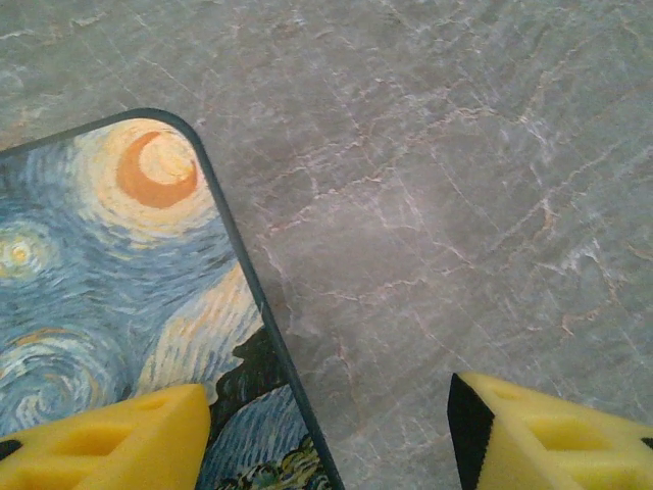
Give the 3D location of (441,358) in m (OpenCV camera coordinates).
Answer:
(0.054, 0.051, 0.180)

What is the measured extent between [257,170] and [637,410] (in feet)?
0.693

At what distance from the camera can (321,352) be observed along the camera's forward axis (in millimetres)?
174

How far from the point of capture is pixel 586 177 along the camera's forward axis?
20.3cm

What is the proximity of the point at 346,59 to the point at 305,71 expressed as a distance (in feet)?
0.071

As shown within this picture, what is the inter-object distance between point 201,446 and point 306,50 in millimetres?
175

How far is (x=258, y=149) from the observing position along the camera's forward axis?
18.3 cm

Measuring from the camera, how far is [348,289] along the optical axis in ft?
0.588

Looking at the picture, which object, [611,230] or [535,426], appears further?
[611,230]

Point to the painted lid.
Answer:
(102, 276)

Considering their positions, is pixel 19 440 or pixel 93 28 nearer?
pixel 19 440

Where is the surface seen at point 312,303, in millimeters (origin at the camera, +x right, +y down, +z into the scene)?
(-4, 25, 176)

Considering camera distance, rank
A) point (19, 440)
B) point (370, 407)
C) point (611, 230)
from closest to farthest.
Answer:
point (19, 440), point (370, 407), point (611, 230)

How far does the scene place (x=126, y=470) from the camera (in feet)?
0.193

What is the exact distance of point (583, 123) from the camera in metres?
0.208

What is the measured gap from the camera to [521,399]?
0.250 ft

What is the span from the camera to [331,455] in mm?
168

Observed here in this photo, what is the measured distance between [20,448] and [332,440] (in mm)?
128
